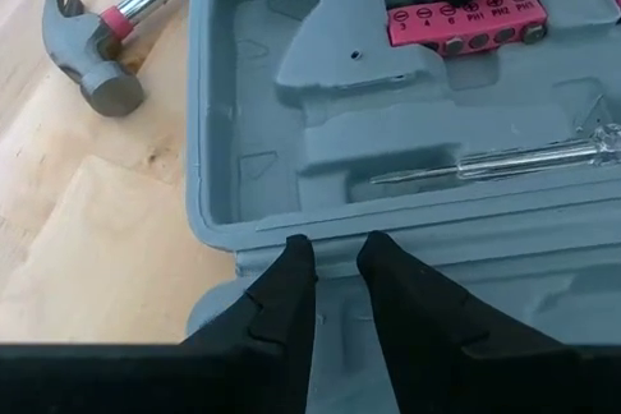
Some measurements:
Should someone push the hammer at pixel 83,35 rightward, as the camera sees it, to bring it within the gripper's reach?
Answer: Yes.
From the camera's view, if the gripper moved a little leftward, would the space between it and the hammer at pixel 83,35 get smaller or larger?
Answer: Smaller.
